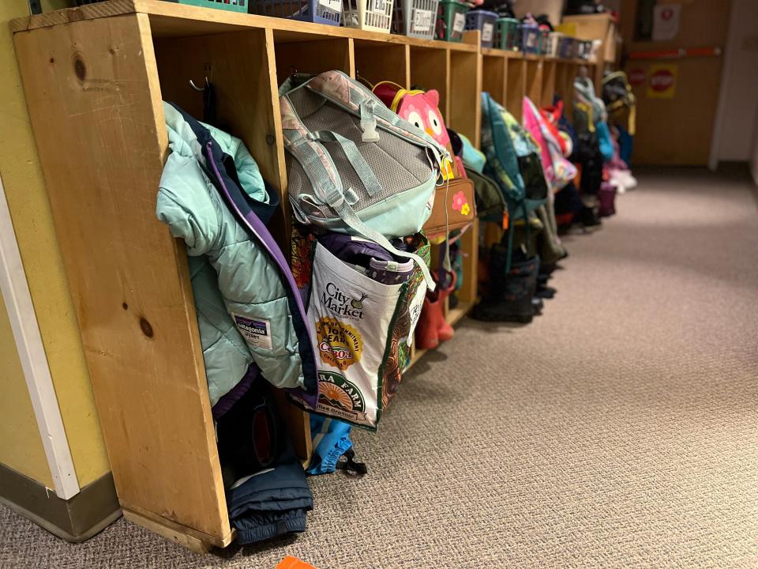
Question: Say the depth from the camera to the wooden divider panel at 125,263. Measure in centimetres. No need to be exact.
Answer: Around 117 cm

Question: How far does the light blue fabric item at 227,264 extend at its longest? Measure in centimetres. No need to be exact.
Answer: Around 43 cm

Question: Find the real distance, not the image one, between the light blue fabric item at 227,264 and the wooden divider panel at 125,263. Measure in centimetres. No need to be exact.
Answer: Around 16 cm

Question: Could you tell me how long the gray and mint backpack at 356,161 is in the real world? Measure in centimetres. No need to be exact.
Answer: Around 43 cm

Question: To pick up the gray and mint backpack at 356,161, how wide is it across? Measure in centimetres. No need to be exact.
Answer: Around 24 cm

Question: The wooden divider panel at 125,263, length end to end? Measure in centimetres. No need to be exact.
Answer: Around 77 cm

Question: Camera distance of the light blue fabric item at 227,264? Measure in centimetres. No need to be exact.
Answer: Around 112 cm

